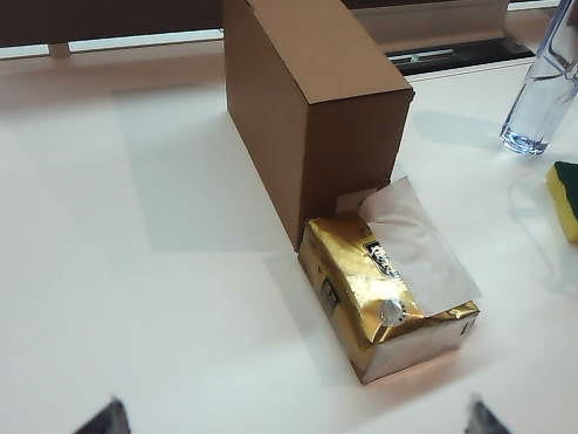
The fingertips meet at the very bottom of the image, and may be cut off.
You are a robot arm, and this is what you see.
The distance from the fingertips to the tissue pack seen at 385,295 is 322 millimetres.
